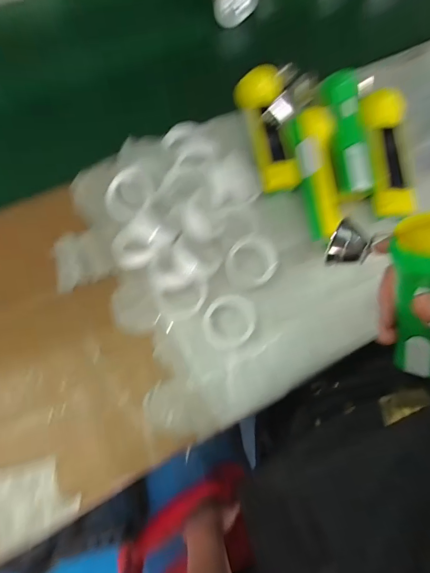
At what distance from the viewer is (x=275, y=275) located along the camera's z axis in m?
0.370

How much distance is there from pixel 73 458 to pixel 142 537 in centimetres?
64.6

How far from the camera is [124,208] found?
1.286 feet

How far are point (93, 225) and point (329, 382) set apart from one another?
34.6 centimetres

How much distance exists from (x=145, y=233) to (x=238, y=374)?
17.8 cm

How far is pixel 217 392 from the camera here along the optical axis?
1.091 ft

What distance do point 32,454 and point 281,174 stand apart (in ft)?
1.302

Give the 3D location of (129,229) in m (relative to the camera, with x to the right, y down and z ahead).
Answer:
(-0.094, -0.063, 0.364)

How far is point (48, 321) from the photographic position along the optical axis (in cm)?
36.8

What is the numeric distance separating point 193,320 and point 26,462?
8.02 inches

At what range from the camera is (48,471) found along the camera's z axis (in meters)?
0.307

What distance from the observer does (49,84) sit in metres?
0.633

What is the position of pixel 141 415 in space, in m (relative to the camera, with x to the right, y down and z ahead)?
(-0.072, 0.126, 0.324)

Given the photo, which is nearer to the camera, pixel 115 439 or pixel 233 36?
pixel 115 439

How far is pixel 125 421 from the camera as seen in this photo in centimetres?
32.3

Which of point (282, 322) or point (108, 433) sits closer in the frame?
point (108, 433)

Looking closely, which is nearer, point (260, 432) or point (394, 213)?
point (394, 213)

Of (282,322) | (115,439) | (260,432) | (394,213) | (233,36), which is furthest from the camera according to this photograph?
(233,36)

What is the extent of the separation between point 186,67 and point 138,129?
0.161 meters

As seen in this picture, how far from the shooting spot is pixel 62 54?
0.619 meters

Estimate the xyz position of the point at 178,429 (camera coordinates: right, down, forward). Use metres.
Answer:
(-0.035, 0.139, 0.322)

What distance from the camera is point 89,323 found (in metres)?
0.366

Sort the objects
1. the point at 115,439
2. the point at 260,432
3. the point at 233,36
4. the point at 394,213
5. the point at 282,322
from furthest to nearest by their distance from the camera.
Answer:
the point at 233,36
the point at 260,432
the point at 394,213
the point at 282,322
the point at 115,439
